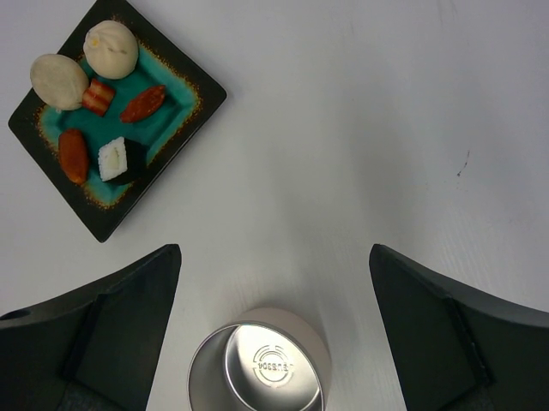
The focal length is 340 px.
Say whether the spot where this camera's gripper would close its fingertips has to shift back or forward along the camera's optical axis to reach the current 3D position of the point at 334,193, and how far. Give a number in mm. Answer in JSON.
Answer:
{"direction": "forward", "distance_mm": 168}

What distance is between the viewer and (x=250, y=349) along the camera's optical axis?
32.7cm

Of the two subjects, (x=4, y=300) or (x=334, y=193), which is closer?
(x=334, y=193)

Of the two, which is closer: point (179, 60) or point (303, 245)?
point (303, 245)

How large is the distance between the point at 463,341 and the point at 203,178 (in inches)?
12.15

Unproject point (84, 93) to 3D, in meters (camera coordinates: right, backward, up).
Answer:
(-0.211, -0.363, 0.126)

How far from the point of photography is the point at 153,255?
0.418ft

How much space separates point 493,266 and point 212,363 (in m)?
0.26

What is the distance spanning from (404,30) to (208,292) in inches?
12.46

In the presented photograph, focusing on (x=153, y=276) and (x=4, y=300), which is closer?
(x=153, y=276)

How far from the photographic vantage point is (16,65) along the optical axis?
43.1 cm

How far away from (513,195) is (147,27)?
0.39 metres

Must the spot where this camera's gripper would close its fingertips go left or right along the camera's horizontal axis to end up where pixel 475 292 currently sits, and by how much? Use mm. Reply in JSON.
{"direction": "right", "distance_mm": 56}

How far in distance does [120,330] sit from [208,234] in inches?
10.13

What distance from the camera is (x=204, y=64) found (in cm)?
35.8

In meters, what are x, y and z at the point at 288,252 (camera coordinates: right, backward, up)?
(0.010, -0.326, -0.042)

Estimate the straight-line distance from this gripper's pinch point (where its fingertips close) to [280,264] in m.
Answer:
0.18

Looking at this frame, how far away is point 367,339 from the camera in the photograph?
0.997ft

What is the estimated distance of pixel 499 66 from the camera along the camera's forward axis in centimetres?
28.4

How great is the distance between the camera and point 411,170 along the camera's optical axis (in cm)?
30.0

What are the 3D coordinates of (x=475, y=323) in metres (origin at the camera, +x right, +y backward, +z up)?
(0.043, -0.072, -0.025)

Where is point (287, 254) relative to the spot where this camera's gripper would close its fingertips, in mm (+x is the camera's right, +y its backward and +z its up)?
(11, -177, -25)

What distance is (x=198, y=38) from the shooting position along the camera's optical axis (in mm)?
361

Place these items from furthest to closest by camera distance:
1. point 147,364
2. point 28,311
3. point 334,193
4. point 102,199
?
1. point 102,199
2. point 334,193
3. point 147,364
4. point 28,311

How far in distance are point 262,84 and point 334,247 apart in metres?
0.18

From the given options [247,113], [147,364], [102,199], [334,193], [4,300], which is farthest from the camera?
[4,300]

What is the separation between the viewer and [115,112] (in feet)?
1.23
